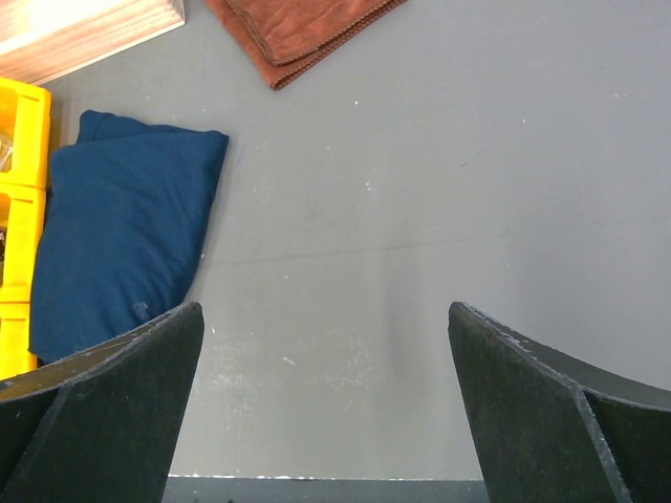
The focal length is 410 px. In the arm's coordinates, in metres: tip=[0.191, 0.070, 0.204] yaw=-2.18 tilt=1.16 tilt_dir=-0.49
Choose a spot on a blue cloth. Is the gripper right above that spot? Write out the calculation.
Blue cloth: pixel (133, 188)
Spot straight below the gripper: (390, 343)
Error right in the image ~ -0.234 m
Error up in the image ~ 0.145 m
Image right, in the arm's axes = (cos(yaw), sin(yaw)) = (cos(-2.18), sin(-2.18)) = (-0.572, -0.820)
Image up, in the arm's axes = (-sin(yaw), cos(yaw)) = (0.820, -0.572)
Move = error right * image right + error up * image up = -0.234 * (-0.572, -0.820) + 0.145 * (0.820, -0.572) = (0.253, 0.109) m
New position = tip + move = (0.191, 0.070) + (0.253, 0.109) = (0.444, 0.179) m
Distance to move = sqrt(0.253**2 + 0.109**2) = 0.275 m
Lined up (within 0.02 m)? 0.275 >= 0.02, so no
